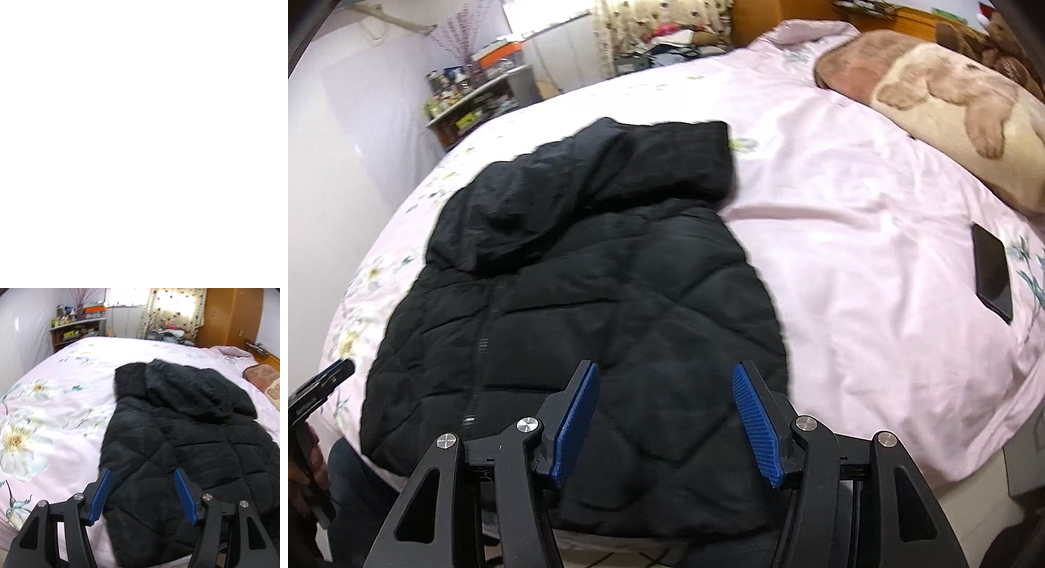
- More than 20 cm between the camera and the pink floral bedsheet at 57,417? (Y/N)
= Y
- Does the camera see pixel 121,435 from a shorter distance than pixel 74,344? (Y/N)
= Y
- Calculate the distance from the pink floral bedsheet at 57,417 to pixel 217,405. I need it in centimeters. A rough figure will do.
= 38
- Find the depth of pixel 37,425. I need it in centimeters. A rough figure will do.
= 23
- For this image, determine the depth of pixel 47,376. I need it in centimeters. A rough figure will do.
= 38
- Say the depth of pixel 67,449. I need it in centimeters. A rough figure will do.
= 21
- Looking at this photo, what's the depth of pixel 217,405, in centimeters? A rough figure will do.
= 29
